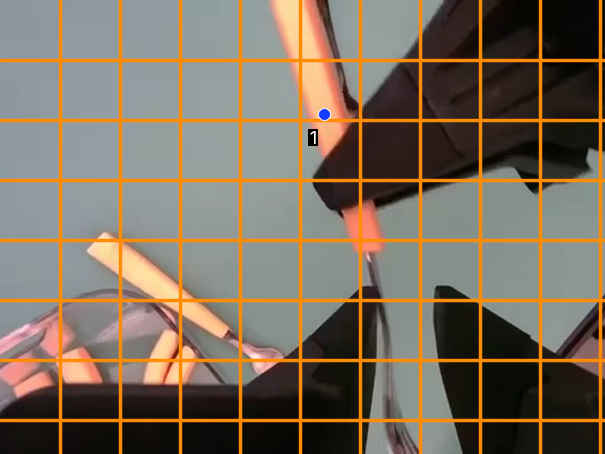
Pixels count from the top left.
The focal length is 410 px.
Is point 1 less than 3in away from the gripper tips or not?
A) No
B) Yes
B) Yes
